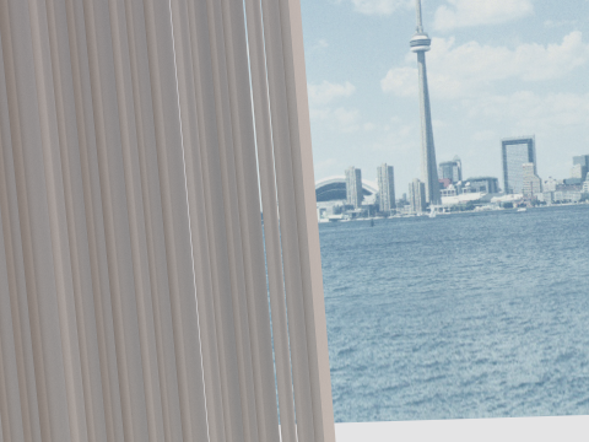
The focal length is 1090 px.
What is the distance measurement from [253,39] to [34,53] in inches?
12.8

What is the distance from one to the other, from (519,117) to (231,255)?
2957 cm

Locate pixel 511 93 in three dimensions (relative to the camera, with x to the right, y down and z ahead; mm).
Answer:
(6104, -3592, 30517)

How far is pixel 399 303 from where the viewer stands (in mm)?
31698

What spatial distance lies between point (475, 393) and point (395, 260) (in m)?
4.51

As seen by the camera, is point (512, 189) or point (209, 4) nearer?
point (209, 4)

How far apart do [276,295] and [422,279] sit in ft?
98.4

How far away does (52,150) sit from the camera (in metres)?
1.69

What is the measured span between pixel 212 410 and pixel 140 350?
0.15 metres

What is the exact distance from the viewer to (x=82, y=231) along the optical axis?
67.4 inches

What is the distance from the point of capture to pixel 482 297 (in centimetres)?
3089

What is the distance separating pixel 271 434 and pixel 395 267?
1186 inches

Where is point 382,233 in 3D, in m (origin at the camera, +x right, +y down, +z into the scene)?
(2.57, 0.38, 31.83)

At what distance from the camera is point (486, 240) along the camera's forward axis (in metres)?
30.8

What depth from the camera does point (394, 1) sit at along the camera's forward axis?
31.6 meters

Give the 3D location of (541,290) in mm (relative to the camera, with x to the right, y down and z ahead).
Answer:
(7009, 1954, 30343)

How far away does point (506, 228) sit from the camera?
3063 centimetres

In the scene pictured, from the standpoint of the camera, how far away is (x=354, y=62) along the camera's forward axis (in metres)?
32.0

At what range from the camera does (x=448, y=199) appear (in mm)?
31165

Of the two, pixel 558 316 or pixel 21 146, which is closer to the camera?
pixel 21 146

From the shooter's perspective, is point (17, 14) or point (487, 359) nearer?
point (17, 14)
